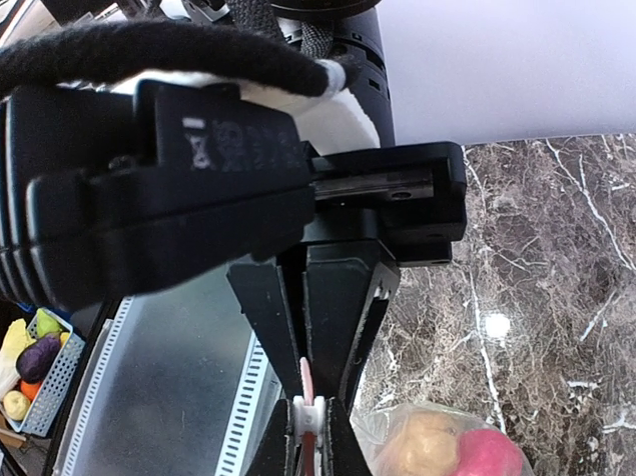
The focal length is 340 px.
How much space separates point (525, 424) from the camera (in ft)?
0.94

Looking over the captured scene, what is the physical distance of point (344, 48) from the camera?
0.401ft

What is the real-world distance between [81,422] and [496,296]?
762 millimetres

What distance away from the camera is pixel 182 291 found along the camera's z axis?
0.61 metres

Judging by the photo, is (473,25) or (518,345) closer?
(518,345)

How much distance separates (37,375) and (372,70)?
2.699 ft

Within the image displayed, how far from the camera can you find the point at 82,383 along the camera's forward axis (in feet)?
1.84

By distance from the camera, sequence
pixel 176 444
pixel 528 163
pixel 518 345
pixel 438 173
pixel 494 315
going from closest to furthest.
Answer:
pixel 438 173 → pixel 518 345 → pixel 494 315 → pixel 176 444 → pixel 528 163

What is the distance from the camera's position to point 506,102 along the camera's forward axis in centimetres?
52.1

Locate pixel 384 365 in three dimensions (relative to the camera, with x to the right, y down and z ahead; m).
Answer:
(0.081, 0.156, 0.396)

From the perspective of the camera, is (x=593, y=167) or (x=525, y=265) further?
(x=593, y=167)

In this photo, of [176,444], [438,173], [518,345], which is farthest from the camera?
[176,444]

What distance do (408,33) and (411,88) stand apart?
0.10 metres

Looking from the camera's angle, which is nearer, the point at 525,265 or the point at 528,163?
the point at 525,265

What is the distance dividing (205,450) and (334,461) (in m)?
0.45

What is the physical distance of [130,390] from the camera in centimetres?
50.8

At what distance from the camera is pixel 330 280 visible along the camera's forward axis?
9.5cm

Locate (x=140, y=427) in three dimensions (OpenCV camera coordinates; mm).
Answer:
(-291, 314, 455)

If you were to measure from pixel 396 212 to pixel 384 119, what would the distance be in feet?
0.13

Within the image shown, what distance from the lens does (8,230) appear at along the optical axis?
0.02m

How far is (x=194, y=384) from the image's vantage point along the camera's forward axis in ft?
1.55

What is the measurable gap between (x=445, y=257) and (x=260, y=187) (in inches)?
4.03

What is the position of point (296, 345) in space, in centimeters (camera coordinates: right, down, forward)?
(-0.6, 3.3, 10.3)
